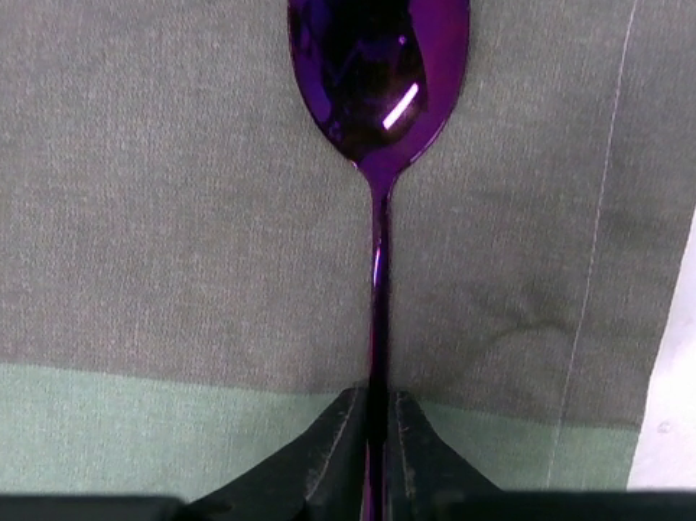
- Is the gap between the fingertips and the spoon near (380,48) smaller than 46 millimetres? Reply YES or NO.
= NO
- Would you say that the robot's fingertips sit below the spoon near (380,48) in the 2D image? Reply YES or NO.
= YES
